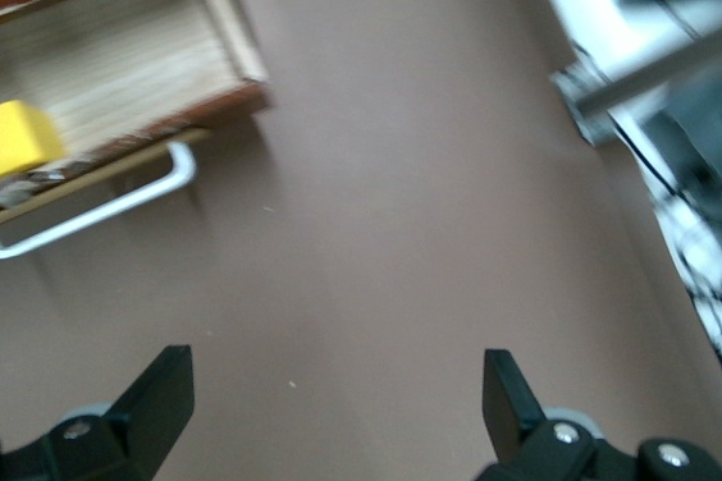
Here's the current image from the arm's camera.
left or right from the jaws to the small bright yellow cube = Left.
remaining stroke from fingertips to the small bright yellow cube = 211 millimeters.
